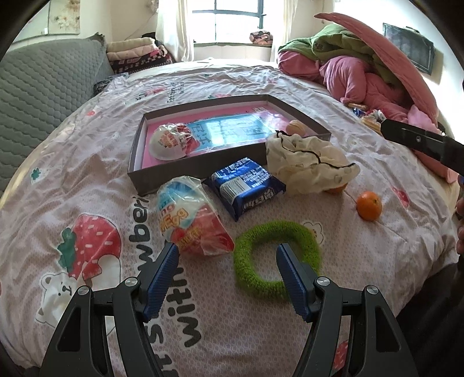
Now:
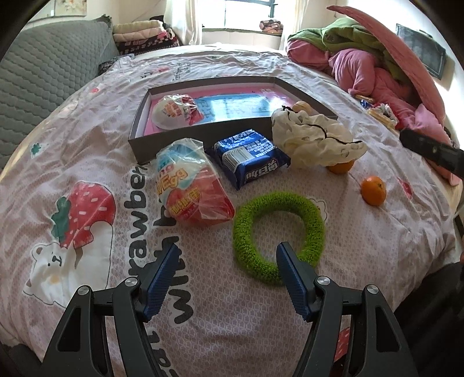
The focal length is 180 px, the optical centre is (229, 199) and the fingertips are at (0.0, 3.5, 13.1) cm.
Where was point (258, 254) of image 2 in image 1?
[258, 276]
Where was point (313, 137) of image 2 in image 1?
[306, 163]
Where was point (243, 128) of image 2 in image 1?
[238, 156]
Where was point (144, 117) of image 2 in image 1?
[141, 145]
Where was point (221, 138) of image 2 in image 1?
[218, 169]
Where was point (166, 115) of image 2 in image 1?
[163, 146]
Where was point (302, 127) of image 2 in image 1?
[295, 154]
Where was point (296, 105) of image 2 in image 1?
[289, 125]
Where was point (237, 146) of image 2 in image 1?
[234, 177]
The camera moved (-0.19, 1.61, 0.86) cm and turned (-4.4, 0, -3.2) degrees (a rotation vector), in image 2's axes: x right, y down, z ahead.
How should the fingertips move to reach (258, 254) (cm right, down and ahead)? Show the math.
Match in image 1: (258, 276)
Lens distortion: too large to triangulate
Estimated depth ≈ 12.7 cm
Right of the camera ≈ 2.2 cm
Down from the camera ≈ 4.1 cm
From the fingertips = (right, down, depth) − fingertips = (2.2, 4.1, 12.7) − (0.0, 3.5, 13.1) = (2.2, 0.6, -0.4) cm
Is that point where the fingertips would close? maybe
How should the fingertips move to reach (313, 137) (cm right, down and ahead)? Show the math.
Match in image 1: (306, 163)
Lens distortion: too large to triangulate
Estimated depth ≈ 14.7 cm
Right of the camera ≈ 7.8 cm
Down from the camera ≈ -5.7 cm
From the fingertips = (right, down, depth) − fingertips = (7.8, -5.7, 14.7) − (0.0, 3.5, 13.1) = (7.8, -9.2, 1.6) cm
Is that point where the fingertips would close? no
